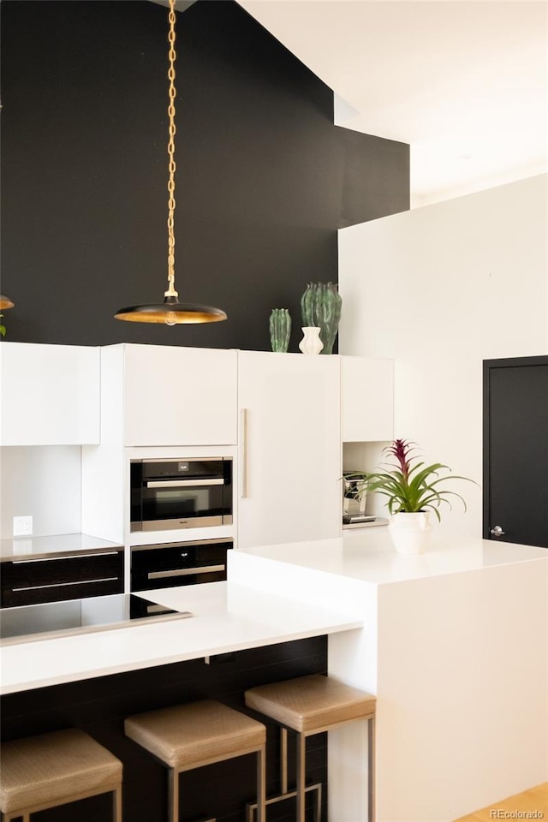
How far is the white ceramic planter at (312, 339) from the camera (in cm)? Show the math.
Edge pixels: (311, 326), (311, 355)
Actual size ≈ 18.5 cm
Apparent size = 355 − 326 = 29 px
Focal length ≈ 840 px
Depth = focal length × actual size ÷ apparent size = 840 × 18.5 ÷ 29 = 535.9 cm
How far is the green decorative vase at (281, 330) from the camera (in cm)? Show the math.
Edge pixels: (280, 308), (280, 353)
Actual size ≈ 28.8 cm
Apparent size = 353 − 308 = 45 px
Depth = focal length × actual size ÷ apparent size = 840 × 28.8 ÷ 45 = 537.6 cm
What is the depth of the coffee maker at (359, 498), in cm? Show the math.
Edge pixels: (353, 472), (359, 523)
Actual size ≈ 34.0 cm
Apparent size = √((359 − 353)² + (523 − 472)²) = 51 px
Depth = focal length × actual size ÷ apparent size = 840 × 34.0 ÷ 51 = 560.0 cm
